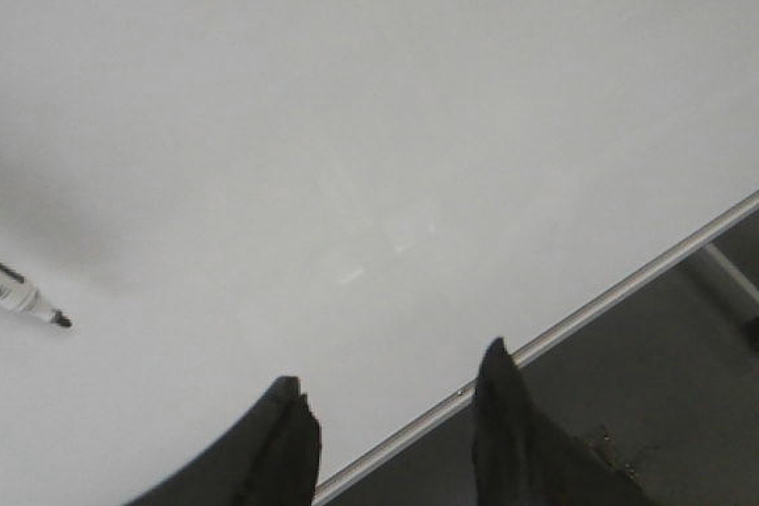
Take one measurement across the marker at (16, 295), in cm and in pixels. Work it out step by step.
Physical size ≈ 1.4 cm
Endpoints: (8, 309), (26, 280)
Size in the image = sqrt((26 - 8)^2 + (309 - 280)^2) = 34 px
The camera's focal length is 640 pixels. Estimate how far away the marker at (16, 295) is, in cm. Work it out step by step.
Depth = focal length * physical size / size in the image = 640 * 1.4 / 34 = 26.4 cm
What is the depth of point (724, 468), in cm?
111.1
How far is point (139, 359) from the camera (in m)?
0.340
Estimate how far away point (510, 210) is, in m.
0.410
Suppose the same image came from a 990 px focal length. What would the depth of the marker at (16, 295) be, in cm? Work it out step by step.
Depth = focal length * physical size / size in the image = 990 * 1.4 / 34 = 40.8 cm
